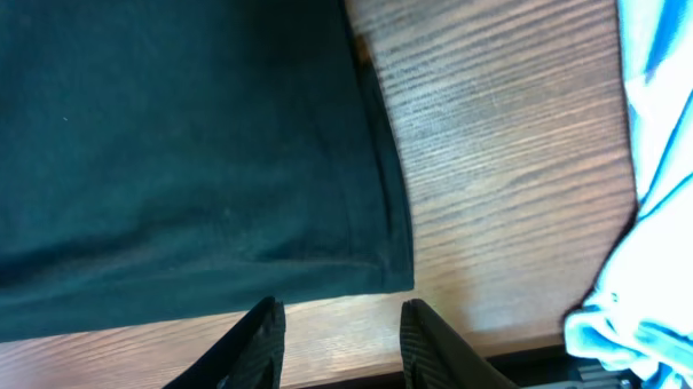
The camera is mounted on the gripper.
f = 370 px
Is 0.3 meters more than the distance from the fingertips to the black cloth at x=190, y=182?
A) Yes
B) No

A

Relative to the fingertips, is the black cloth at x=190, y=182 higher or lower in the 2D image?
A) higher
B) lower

A

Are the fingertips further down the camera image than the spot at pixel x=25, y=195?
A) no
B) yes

B

